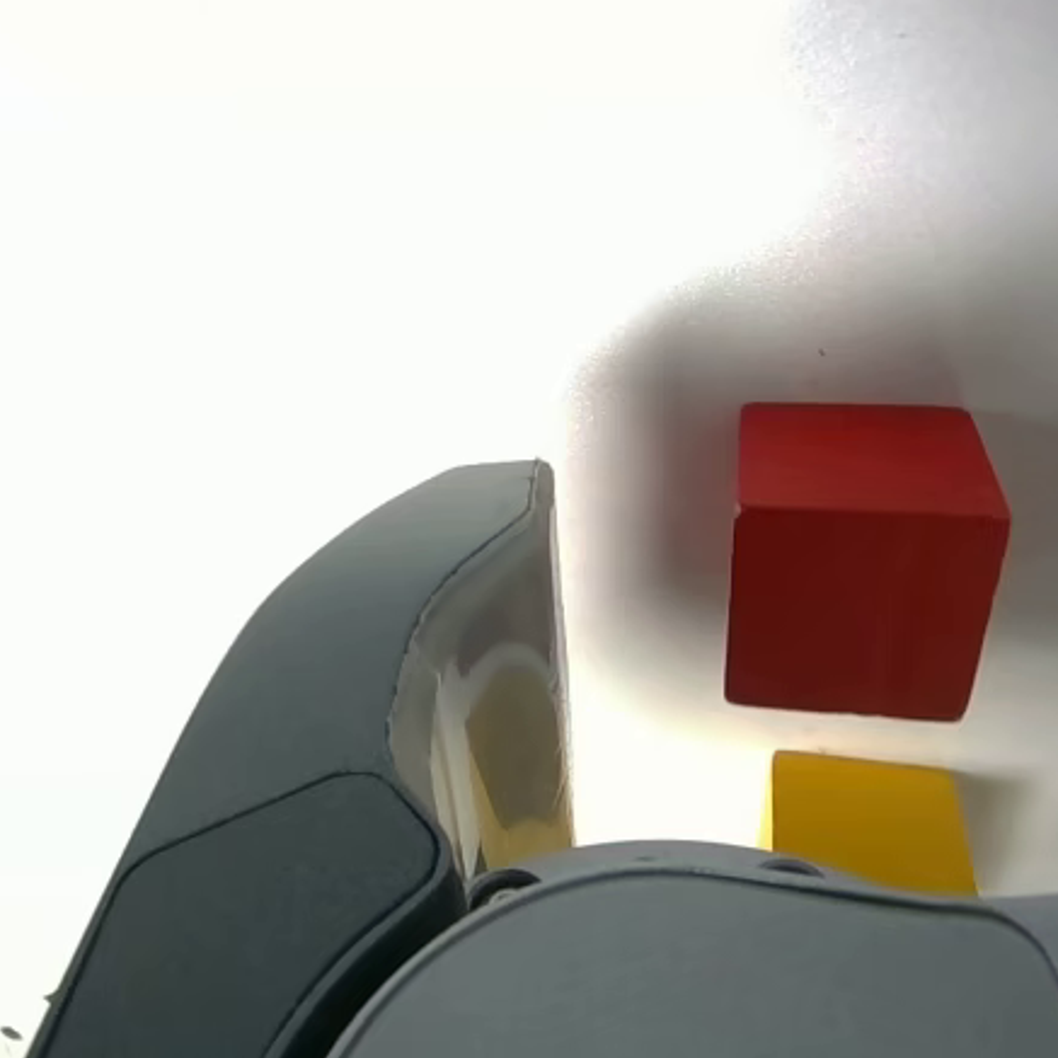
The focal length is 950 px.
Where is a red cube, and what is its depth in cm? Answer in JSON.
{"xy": [872, 519], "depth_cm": 14.1}
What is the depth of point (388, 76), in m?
0.16
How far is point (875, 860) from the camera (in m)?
0.19
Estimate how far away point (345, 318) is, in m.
0.18
